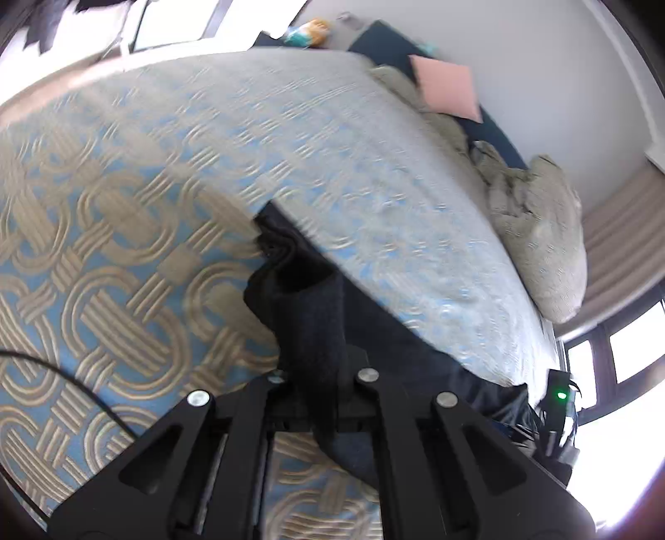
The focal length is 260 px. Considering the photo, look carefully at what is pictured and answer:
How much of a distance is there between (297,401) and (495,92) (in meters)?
1.972

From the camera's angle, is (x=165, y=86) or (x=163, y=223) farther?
(x=165, y=86)

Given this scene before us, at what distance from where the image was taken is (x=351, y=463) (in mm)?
126

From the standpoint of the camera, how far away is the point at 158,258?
0.135m

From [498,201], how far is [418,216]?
78.0cm

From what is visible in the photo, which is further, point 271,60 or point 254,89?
point 271,60

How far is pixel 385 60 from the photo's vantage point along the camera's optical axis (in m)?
1.134

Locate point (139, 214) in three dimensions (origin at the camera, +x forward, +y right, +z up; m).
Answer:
(0.137, -0.123, 0.034)

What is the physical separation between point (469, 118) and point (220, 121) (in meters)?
1.527

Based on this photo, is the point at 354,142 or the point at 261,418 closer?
the point at 261,418

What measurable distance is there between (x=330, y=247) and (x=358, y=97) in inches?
21.25

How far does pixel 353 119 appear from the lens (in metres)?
0.425

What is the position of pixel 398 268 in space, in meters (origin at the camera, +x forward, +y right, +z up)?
(0.262, 0.079, -0.004)

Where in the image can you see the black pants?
(309, 327)

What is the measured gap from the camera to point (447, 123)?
1.088 metres

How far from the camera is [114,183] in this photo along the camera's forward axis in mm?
132

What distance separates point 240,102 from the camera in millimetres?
259

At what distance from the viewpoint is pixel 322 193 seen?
0.826ft
